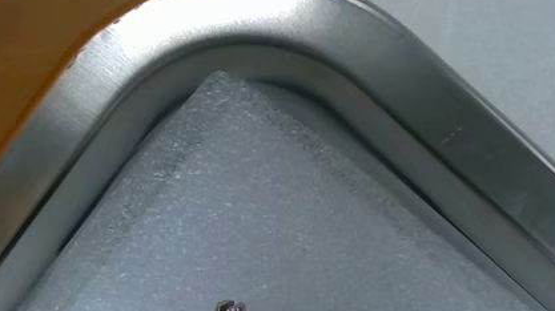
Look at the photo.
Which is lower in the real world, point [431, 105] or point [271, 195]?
point [271, 195]
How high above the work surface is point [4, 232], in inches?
1 inch
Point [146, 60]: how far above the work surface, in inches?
1 inch
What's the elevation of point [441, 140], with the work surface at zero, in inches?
1 inch
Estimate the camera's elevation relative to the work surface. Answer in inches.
5 inches
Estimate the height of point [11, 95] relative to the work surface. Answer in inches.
0 inches
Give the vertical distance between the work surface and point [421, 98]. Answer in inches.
1 inch
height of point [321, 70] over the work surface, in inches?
1 inch
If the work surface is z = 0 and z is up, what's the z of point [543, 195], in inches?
1 inch
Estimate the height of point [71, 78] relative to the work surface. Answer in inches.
1 inch
